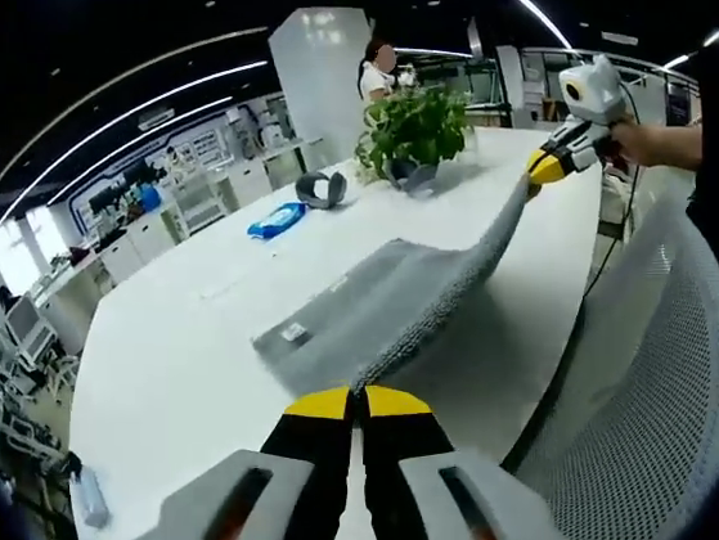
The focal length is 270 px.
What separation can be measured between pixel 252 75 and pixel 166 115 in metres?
2.169

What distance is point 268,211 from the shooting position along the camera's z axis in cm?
94.3

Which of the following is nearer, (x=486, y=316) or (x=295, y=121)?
(x=486, y=316)

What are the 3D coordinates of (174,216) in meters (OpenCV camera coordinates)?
(-1.923, -0.535, 2.304)

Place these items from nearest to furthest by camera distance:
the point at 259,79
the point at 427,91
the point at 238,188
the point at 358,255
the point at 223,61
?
the point at 358,255, the point at 427,91, the point at 238,188, the point at 223,61, the point at 259,79

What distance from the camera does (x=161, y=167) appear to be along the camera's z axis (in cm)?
451.3

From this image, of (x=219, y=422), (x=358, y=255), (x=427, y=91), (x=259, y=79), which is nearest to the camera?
(x=219, y=422)

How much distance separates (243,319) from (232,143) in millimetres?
3529

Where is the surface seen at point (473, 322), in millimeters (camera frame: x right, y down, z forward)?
(151, 70, 333)

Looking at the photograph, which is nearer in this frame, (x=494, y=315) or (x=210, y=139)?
(x=494, y=315)

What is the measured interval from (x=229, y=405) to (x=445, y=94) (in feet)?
3.052

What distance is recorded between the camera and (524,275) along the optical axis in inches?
14.68

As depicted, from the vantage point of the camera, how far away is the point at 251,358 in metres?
0.371

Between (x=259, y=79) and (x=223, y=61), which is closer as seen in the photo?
(x=223, y=61)

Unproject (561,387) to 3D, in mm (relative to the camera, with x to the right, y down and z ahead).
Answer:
(219, 131, 215)

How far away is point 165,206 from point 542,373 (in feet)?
10.592

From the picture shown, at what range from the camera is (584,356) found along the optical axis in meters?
0.230

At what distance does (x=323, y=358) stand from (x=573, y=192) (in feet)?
2.448

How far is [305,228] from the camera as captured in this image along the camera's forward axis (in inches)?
28.25

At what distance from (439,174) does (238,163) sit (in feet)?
8.894

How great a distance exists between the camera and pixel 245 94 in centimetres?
483.4

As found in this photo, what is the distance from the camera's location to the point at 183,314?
1.683ft

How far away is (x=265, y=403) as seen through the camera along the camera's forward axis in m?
0.301
